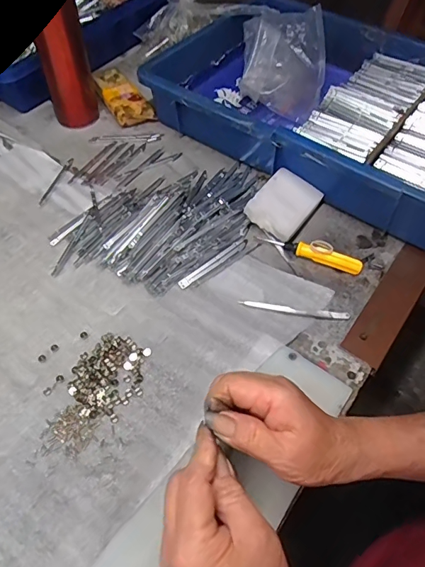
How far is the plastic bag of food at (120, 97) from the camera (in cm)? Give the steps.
Edge pixels: (102, 70), (141, 123)
True size across the view ≈ 9.4 cm
Apparent size = √((141 - 102)² + (123 - 70)²) = 66 px
Focal length ≈ 430 px
Depth = focal length × true size / apparent size = 430 × 9.4 / 66 = 61.2 cm
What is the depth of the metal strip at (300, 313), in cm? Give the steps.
Edge pixels: (239, 303), (350, 317)
True size across the view ≈ 11.2 cm
Apparent size = √((350 - 239)² + (317 - 303)²) = 112 px
Depth = focal length × true size / apparent size = 430 × 11.2 / 112 = 43.0 cm
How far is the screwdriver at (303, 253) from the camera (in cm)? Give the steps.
Edge pixels: (257, 237), (360, 272)
True size across the view ≈ 11.9 cm
Apparent size = √((360 - 257)² + (272 - 237)²) = 109 px
Depth = focal length × true size / apparent size = 430 × 11.9 / 109 = 46.9 cm
